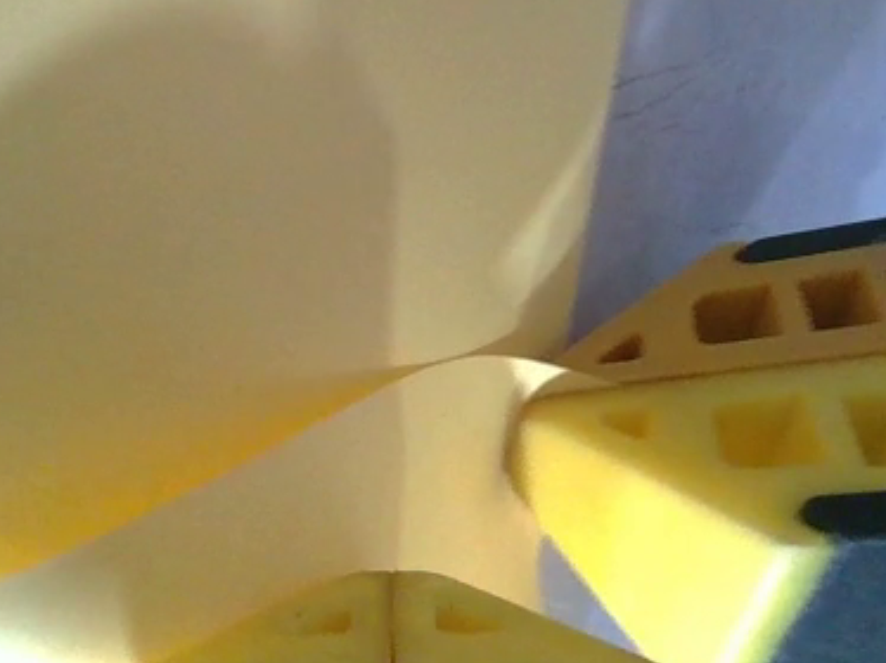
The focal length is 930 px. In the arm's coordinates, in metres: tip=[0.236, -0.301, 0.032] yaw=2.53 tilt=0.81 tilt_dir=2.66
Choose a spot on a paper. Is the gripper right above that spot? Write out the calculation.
Paper: at (131, 67)
Spot straight below the gripper: (309, 569)
Offset right in the picture ≈ -0.015 m
Offset up in the picture ≈ 0.055 m
Picture right, in the arm's axes = (cos(yaw), sin(yaw)) = (cos(2.53), sin(2.53)) = (-0.819, 0.574)
Picture up, in the arm's axes = (-sin(yaw), cos(yaw)) = (-0.574, -0.819)
Move = offset right × picture right + offset up × picture up = -0.015 × (-0.819, 0.574) + 0.055 × (-0.574, -0.819) = (-0.019, -0.054) m
New position = tip + move = (0.236, -0.301) + (-0.019, -0.054) = (0.217, -0.355) m
Length of the move = √((-0.019)² + (-0.054)²) = 0.057 m
Lined up (within 0.02 m)? 0.057 ≥ 0.02, so no
